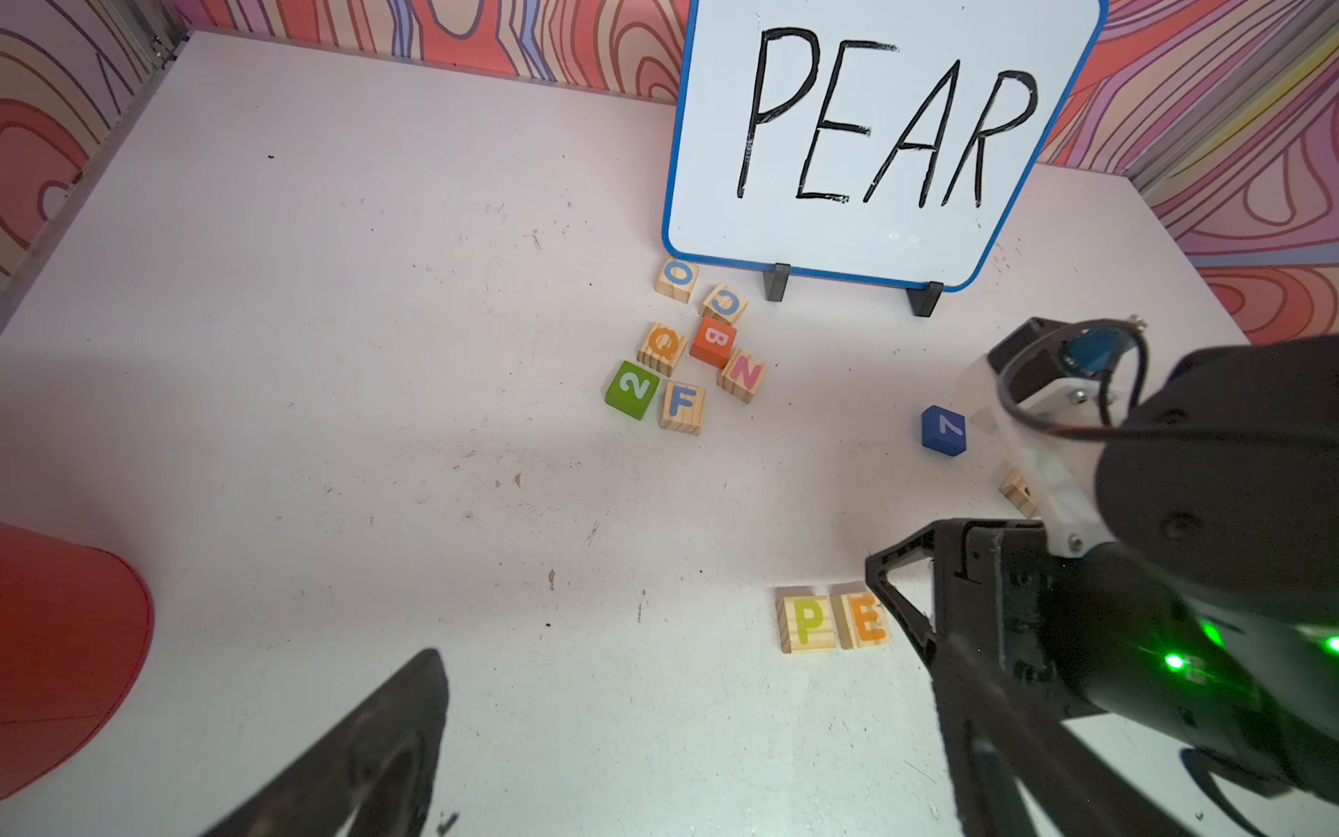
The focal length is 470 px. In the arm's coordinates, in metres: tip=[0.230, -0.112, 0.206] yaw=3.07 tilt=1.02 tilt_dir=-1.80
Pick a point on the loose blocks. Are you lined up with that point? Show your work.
Loose blocks: at (717, 341)
Going straight down, the gripper lands at: (589, 694)
Gap right in the picture ≈ 0.080 m
Gap up in the picture ≈ 0.226 m
Picture right, in the arm's axes = (cos(yaw), sin(yaw)) = (cos(3.07), sin(3.07)) = (-0.997, 0.072)
Picture up, in the arm's axes = (-sin(yaw), cos(yaw)) = (-0.072, -0.997)
Move = gap right * picture right + gap up * picture up = 0.080 * (-0.997, 0.072) + 0.226 * (-0.072, -0.997) = (-0.096, -0.220) m
Target = tip + move = (0.230, -0.112) + (-0.096, -0.220) = (0.134, -0.332) m
Length of the move = sqrt((-0.096)^2 + (-0.220)^2) = 0.240 m
Lined up (within 0.02 m)? 0.240 >= 0.02, so no
